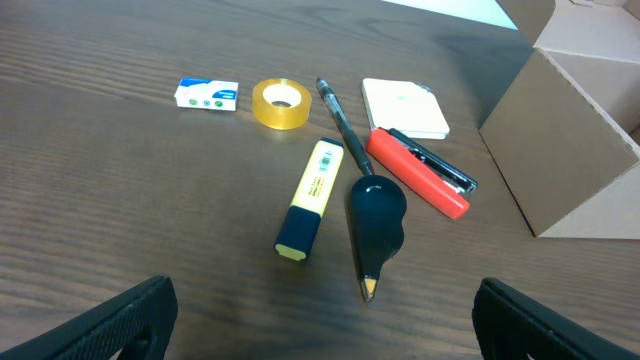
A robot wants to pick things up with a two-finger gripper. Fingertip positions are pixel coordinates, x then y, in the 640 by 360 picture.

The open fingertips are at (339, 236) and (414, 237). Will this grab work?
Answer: Yes

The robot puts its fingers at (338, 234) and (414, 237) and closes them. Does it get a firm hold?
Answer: Yes

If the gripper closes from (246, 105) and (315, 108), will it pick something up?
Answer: Yes

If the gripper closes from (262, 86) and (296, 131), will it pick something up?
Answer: Yes

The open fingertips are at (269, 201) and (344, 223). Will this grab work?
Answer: Yes

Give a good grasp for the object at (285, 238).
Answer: [[285, 186], [341, 205]]

